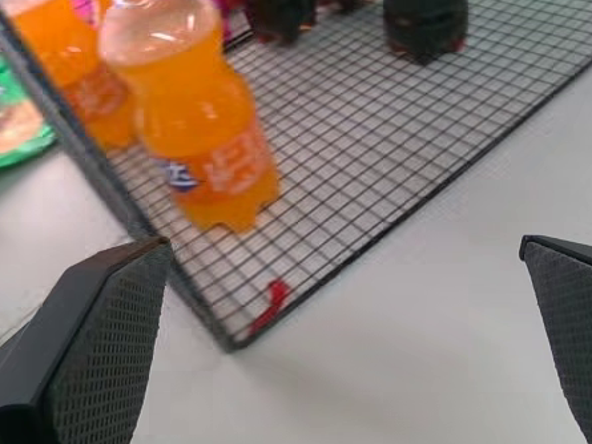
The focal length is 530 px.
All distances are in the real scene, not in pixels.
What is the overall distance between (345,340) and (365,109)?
0.580 feet

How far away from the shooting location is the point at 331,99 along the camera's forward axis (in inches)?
14.75

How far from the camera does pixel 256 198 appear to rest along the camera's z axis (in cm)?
29.4

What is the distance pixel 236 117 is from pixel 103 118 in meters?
0.158

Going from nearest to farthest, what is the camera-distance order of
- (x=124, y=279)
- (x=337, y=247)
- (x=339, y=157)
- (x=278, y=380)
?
(x=124, y=279) < (x=278, y=380) < (x=337, y=247) < (x=339, y=157)

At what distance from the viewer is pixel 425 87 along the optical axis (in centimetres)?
35.9

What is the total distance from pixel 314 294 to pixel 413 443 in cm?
8.5

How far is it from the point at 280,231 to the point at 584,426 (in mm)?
222

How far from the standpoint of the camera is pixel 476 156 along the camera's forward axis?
300 mm

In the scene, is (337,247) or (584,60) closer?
(337,247)

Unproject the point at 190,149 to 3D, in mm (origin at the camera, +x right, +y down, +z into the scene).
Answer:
(-52, -35, 256)

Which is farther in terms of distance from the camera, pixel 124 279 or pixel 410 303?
pixel 410 303

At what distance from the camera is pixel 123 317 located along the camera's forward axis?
0.080 metres

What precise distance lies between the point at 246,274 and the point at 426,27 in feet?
0.691

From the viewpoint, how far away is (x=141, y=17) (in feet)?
0.724

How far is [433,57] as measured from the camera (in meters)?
0.374

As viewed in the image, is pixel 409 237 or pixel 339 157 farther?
pixel 339 157

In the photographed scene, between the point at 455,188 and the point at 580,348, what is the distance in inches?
8.30

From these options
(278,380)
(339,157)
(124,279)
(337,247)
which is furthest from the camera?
(339,157)

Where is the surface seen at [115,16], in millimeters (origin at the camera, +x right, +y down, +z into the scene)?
(-79, -90, 224)

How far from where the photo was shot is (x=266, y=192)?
299 millimetres

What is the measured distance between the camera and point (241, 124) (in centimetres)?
26.2

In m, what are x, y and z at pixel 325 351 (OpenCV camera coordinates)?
(0.013, 0.059, 0.241)
